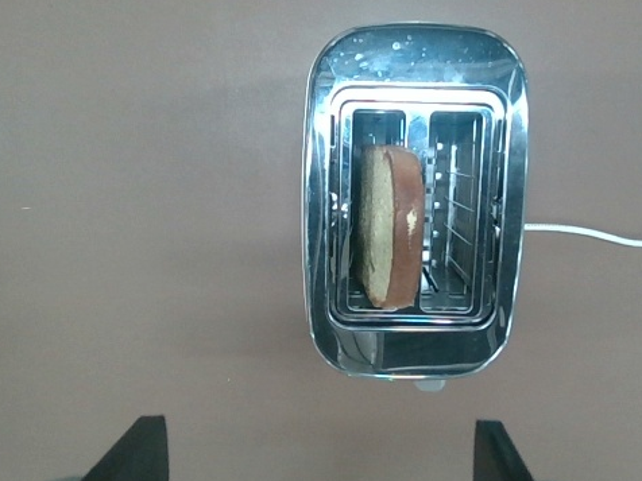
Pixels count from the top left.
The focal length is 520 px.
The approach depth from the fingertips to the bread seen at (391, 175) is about 6.2 inches.
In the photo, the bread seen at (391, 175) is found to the right of the gripper.
